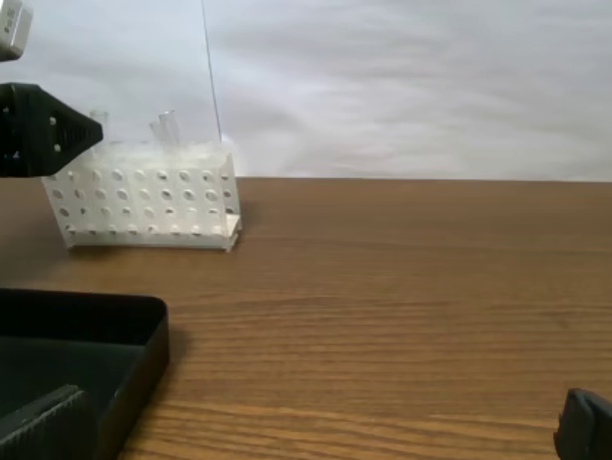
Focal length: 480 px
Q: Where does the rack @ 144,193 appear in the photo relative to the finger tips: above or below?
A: Above.
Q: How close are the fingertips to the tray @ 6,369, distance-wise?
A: Around 0.343 meters.
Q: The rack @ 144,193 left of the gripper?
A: Yes.
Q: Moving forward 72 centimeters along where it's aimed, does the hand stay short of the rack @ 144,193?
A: No.
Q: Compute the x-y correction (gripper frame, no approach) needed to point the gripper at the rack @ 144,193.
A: 0.181 meters left / 0.081 meters down.
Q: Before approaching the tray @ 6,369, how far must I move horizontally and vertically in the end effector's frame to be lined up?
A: 0.236 meters left / 0.155 meters down.
